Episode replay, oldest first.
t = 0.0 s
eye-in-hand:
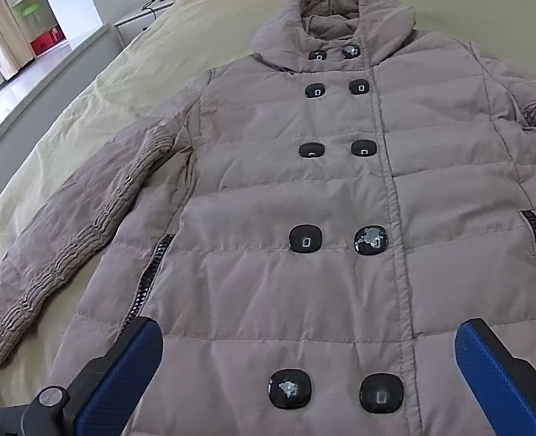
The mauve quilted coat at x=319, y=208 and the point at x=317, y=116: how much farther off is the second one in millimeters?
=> Approx. 96 millimetres.
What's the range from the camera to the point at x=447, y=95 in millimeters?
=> Approx. 357 millimetres.
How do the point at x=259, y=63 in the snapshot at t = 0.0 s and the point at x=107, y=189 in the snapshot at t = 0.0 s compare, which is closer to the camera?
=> The point at x=107, y=189 in the snapshot at t = 0.0 s.
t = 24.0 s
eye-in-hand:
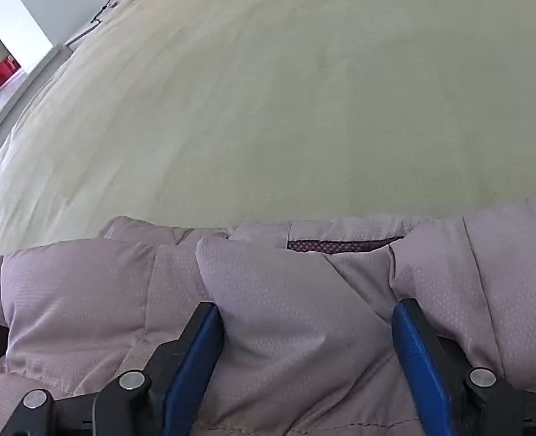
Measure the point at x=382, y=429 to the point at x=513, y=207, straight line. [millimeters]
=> Approx. 102 millimetres.
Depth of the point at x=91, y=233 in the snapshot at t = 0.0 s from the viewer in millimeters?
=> Approx. 373 millimetres.
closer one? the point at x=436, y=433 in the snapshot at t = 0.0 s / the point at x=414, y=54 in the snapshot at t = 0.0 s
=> The point at x=436, y=433 in the snapshot at t = 0.0 s.
